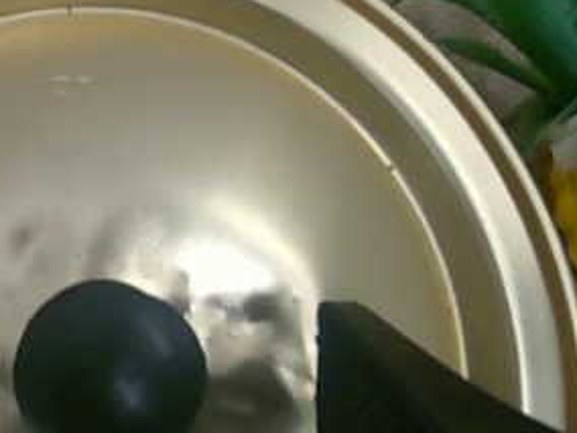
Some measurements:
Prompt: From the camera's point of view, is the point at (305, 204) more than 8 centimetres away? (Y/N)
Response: Y

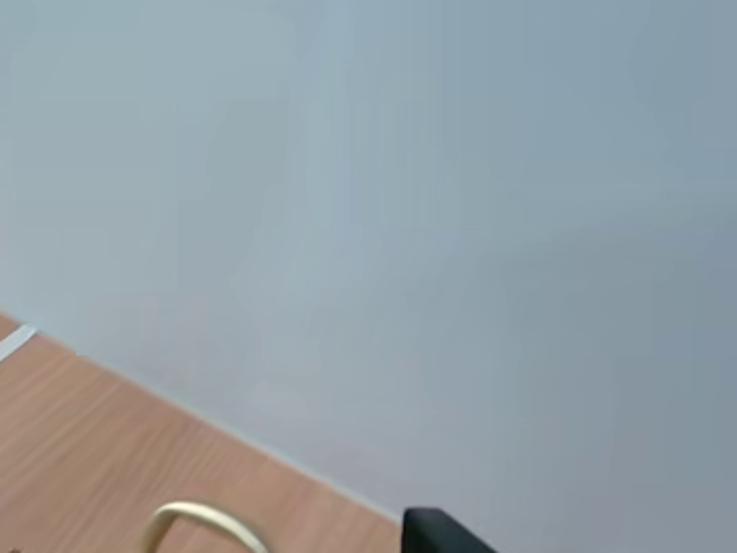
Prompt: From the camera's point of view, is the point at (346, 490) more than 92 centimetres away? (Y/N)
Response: N

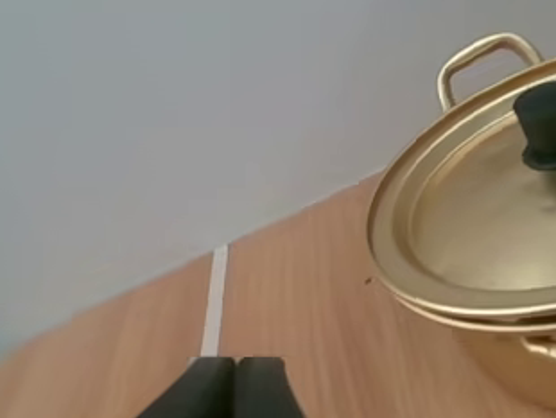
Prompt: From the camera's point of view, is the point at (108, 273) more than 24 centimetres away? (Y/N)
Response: Y

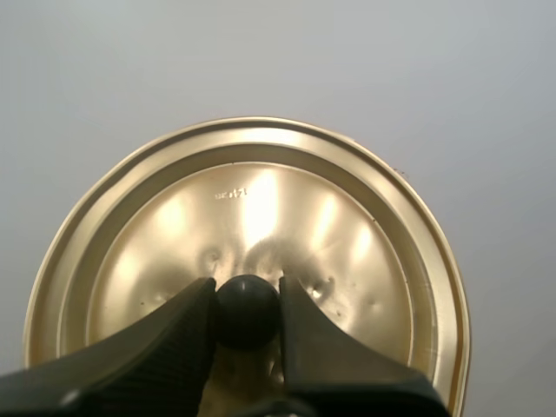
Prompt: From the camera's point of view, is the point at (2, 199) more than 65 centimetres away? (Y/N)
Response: N

